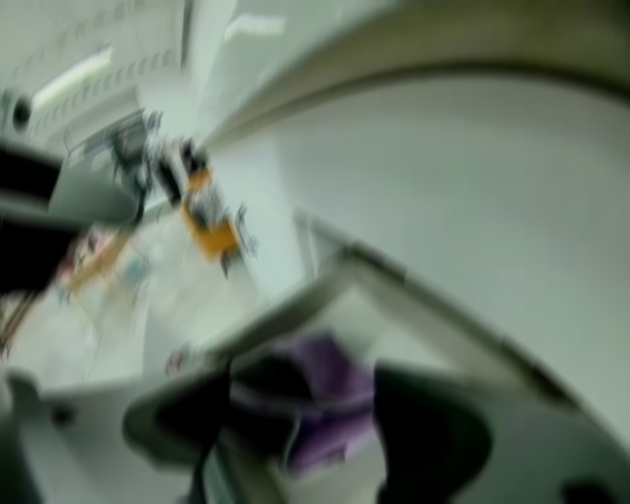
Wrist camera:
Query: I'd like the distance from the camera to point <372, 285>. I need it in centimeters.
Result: about 22.3 cm
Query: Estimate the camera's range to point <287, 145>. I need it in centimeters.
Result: about 14.3 cm
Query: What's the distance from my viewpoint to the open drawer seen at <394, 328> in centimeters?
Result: about 20.8 cm
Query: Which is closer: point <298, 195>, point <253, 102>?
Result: point <253, 102>
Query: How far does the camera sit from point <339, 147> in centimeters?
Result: about 10.1 cm
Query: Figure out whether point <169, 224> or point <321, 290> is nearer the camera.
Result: point <321, 290>
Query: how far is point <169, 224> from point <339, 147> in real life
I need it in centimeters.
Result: about 319.2 cm
